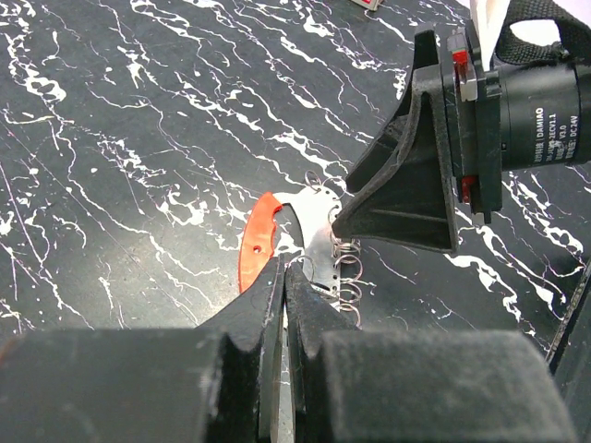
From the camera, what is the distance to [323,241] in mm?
331

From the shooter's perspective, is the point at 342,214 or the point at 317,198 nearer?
the point at 342,214

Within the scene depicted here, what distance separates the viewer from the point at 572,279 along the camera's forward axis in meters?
0.36

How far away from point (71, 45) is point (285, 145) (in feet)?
0.83

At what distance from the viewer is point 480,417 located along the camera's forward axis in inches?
1.14

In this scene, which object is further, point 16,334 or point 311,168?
point 311,168

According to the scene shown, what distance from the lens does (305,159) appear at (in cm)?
36.8

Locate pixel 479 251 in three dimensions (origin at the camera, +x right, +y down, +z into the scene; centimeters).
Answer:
(18.9, 2.7, 35.6)

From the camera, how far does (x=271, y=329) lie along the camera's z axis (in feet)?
0.26

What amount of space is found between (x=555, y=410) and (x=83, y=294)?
1.012 feet

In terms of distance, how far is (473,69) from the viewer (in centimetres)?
15.5

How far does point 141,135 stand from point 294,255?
18.7cm

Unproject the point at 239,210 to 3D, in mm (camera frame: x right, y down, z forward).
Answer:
(-45, -12, 331)

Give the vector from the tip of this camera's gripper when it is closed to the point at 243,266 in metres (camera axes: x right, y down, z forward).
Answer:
(-0.037, 0.017, 0.157)

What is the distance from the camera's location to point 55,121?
339 millimetres

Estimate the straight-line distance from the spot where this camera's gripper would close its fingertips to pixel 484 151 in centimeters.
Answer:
11.3

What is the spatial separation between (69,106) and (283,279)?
33.5 cm

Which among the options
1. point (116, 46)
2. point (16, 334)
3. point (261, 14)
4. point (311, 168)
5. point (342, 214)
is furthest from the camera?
point (261, 14)

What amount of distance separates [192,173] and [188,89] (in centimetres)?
10.6

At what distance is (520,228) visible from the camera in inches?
14.84

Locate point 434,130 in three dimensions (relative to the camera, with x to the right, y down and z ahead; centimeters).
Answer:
(6.8, -4.4, 16.9)

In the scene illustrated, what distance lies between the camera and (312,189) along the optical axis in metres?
0.35

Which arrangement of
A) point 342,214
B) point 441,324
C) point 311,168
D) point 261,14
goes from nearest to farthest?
point 342,214 < point 441,324 < point 311,168 < point 261,14

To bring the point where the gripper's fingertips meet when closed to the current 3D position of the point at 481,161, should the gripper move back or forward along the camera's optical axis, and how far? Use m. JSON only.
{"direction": "forward", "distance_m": 0.027}

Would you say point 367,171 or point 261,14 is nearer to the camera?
point 367,171

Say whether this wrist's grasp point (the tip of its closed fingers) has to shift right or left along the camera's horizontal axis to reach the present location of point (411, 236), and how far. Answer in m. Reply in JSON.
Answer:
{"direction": "right", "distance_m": 0.077}

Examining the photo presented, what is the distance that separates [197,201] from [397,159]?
0.640ft
